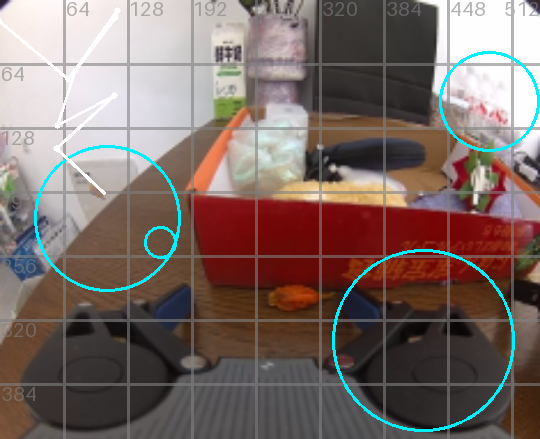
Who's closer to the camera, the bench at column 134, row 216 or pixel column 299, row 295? Pixel column 299, row 295.
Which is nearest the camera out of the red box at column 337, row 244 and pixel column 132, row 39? The red box at column 337, row 244.
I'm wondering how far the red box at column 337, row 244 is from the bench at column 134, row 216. 20.3 cm.
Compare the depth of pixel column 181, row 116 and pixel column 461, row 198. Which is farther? Pixel column 181, row 116.
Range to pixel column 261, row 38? 40.6 cm.
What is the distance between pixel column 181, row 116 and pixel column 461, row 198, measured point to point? 70.3 cm.
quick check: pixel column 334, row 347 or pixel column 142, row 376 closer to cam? Pixel column 142, row 376.
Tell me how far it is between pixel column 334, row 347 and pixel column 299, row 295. 3.9 cm.
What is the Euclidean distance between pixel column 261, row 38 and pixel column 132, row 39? 43.8 cm.
